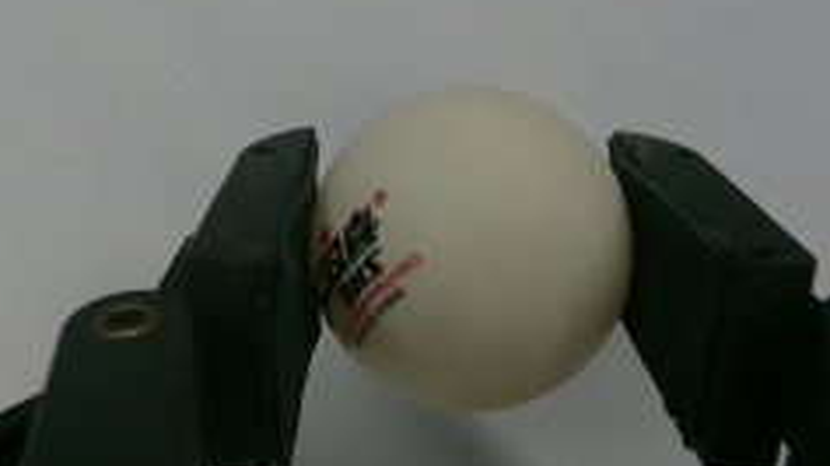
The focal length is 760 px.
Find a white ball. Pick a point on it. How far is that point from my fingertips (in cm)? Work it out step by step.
Where the fingertips would meet: at (461, 190), depth ≈ 11.2 cm
White ball: at (471, 215), depth ≈ 7.6 cm
Forward = object depth - fingertip depth = 7.6 - 11.2 = -3.6 cm
Right of the fingertips ≈ -0.2 cm
Down from the fingertips ≈ 0.0 cm
Total distance = √(forward² + right² + down²) = √((-3.6)² + (-0.2)² + 0.0²) = 3.6 cm
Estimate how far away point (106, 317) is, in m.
0.07
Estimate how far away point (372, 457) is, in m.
0.13
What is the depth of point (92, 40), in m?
0.17
